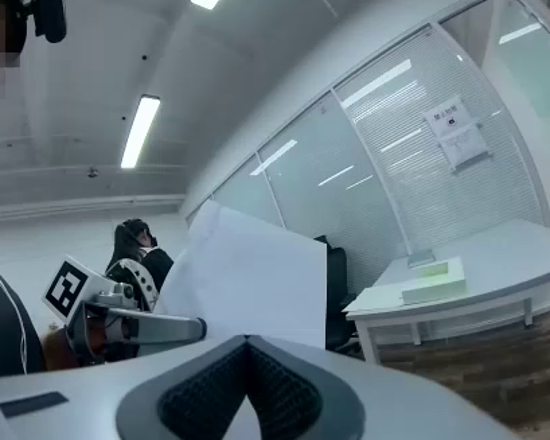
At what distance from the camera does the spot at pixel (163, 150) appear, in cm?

I'd estimate 326 cm.

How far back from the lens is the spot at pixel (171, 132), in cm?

Somewhere near 306 cm.

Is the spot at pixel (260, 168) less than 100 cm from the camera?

no

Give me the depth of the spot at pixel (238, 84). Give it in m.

Depth: 2.62 m.

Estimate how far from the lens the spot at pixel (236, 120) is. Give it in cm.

Roughly 272 cm from the viewpoint.

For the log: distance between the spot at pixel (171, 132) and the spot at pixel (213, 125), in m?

My estimate is 0.74 m.

